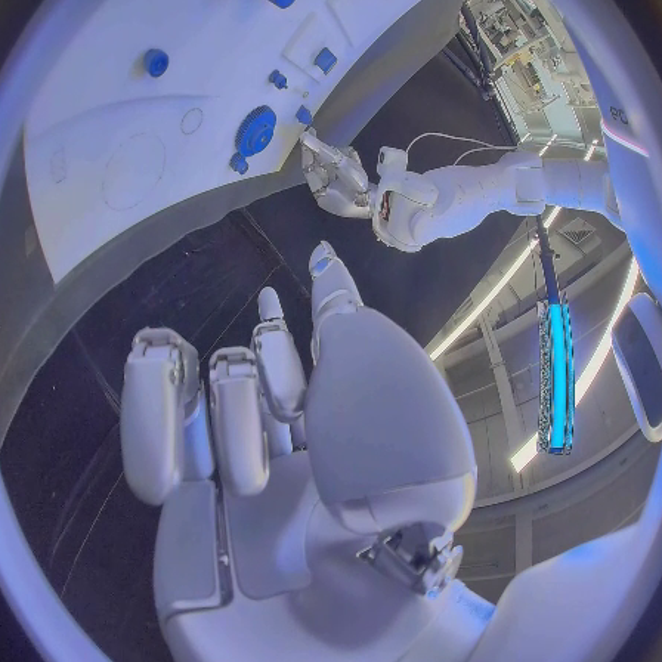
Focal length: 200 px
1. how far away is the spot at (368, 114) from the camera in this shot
about 48.2 cm
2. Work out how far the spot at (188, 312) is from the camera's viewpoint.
about 62.3 cm
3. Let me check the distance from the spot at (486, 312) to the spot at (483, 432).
about 139.8 cm
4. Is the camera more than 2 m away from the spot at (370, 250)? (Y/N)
N
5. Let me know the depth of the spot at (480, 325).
about 238.5 cm
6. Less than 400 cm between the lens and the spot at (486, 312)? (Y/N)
Y
